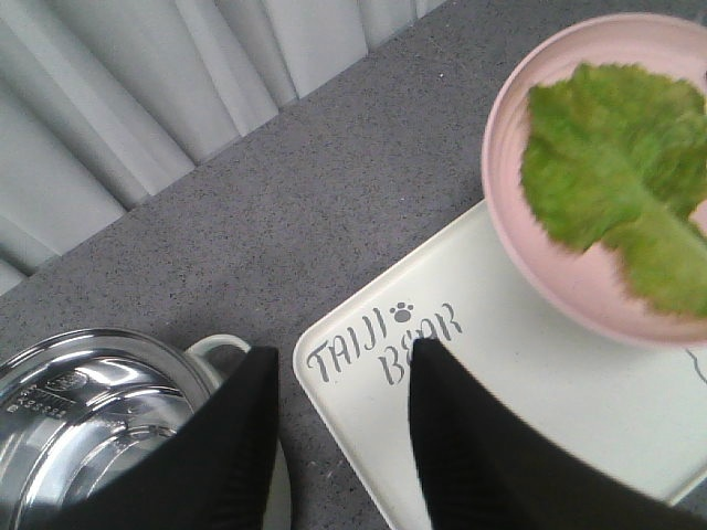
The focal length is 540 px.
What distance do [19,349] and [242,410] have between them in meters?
0.592

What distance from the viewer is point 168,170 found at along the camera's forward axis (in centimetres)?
63.7

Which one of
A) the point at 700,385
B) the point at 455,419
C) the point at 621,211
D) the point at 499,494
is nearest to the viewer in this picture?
the point at 499,494

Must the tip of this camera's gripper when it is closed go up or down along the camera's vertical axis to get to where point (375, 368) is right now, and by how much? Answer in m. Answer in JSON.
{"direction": "down", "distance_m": 0.079}

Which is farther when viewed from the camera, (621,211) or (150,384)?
(150,384)

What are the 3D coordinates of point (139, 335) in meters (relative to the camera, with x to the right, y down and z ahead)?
(-0.143, 0.068, 0.396)

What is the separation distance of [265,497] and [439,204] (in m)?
0.454

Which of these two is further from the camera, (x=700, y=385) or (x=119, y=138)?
(x=119, y=138)

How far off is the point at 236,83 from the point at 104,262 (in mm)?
248

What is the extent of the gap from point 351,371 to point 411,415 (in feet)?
1.184

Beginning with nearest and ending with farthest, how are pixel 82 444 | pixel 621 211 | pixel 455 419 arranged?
pixel 455 419
pixel 621 211
pixel 82 444

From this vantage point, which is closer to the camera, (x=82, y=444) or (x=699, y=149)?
(x=699, y=149)

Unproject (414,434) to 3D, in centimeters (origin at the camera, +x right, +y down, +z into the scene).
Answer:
(1.6, 4.1, 11.7)

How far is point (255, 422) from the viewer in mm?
94

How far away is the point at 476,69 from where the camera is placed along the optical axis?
0.619 meters

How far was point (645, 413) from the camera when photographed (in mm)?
400

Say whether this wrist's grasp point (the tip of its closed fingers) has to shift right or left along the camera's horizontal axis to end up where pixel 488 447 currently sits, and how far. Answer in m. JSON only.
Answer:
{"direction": "right", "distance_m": 0.021}

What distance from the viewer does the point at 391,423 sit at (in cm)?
44.3

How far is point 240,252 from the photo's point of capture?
1.887ft

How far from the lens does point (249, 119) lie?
648 millimetres

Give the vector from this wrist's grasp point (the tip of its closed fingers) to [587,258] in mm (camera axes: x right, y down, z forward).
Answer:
(155, -19, 225)

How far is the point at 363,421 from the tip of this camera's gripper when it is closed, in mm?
348

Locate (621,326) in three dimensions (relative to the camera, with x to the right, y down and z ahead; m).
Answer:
(0.163, 0.049, 0.318)

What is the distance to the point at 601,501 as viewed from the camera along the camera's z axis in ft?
0.206

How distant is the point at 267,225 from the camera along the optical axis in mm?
583

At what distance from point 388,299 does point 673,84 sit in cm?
27.0

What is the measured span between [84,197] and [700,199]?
56.8cm
